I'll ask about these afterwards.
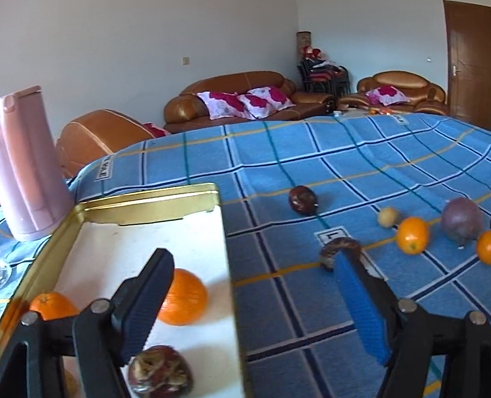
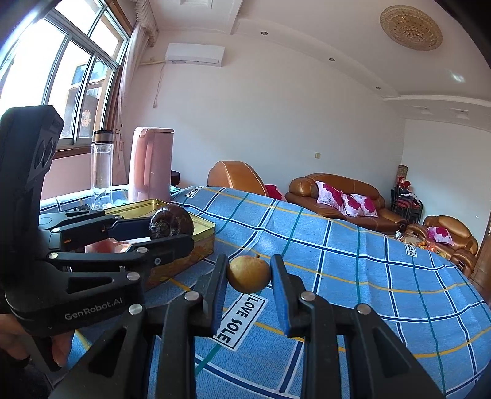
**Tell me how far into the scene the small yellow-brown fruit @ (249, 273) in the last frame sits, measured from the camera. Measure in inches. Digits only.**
4

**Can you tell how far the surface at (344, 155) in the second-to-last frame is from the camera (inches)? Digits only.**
18

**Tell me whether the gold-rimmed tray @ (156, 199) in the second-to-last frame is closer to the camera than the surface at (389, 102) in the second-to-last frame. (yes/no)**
yes

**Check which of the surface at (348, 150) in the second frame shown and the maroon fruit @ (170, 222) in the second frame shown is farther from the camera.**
surface at (348, 150) in the second frame shown

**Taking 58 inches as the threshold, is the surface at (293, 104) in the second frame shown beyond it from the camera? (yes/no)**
yes

